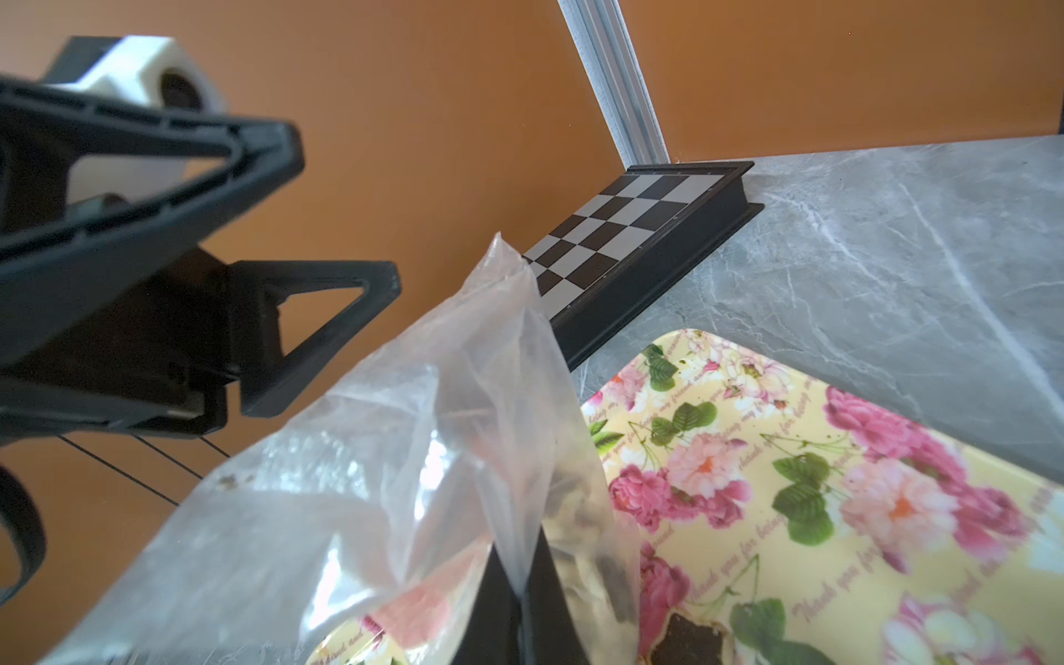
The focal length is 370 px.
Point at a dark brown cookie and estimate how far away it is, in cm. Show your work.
Position in the image: (687, 640)
Opposite edges: (663, 639), (722, 639)
Apparent span = 722 − 663 = 59 px
Physical span ≈ 2.0 cm
Distance = focal length × physical span ÷ apparent span = 370 × 2.0 ÷ 59 = 12.5 cm
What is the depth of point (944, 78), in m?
0.25
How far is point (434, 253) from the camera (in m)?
0.45
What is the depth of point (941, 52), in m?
0.24
